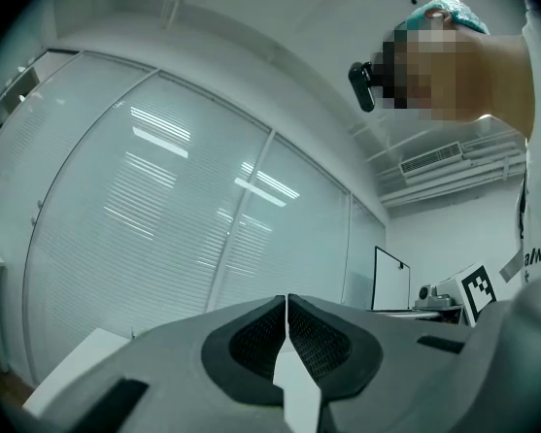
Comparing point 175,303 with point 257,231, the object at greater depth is point 257,231.
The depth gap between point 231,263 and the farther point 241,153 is 0.19 meters.
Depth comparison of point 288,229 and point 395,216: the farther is point 395,216.
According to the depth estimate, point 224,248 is 0.74 meters from the camera.
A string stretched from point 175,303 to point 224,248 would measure 0.37 meters.
